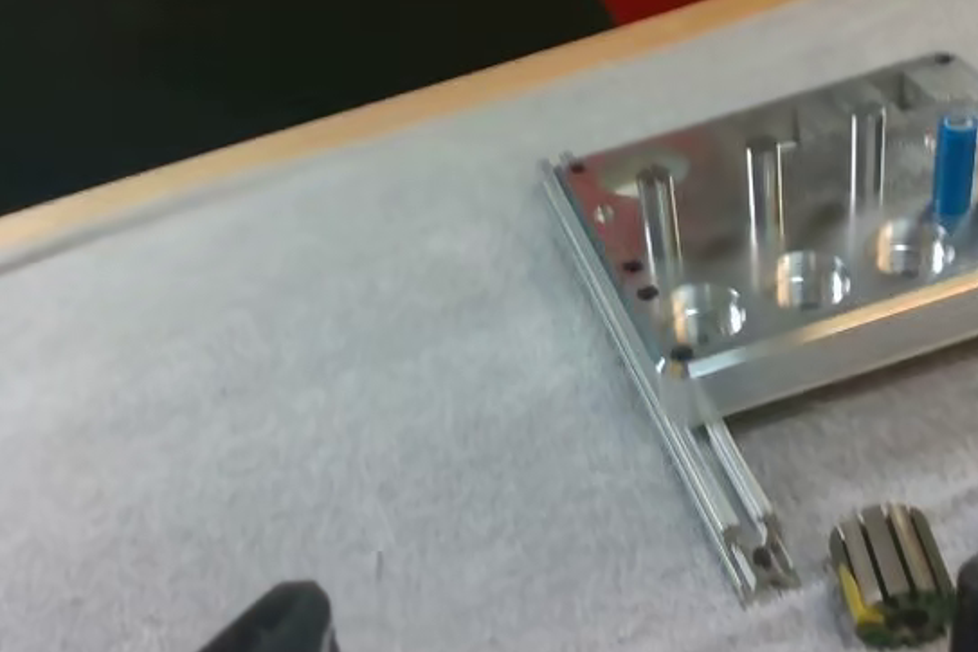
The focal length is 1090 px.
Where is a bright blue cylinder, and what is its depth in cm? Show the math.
Pixel: (955, 161)
Endpoints: (950, 216), (959, 115)
Span in pixels = sqrt((959 - 950)^2 + (216 - 115)^2) = 101 px
True span: about 4.7 cm
Distance from the camera = focal length * true span / span in pixels = 1090 * 4.7 / 101 = 50.7 cm
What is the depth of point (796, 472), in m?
0.477
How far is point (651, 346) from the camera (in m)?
0.472
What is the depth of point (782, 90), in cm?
71.3
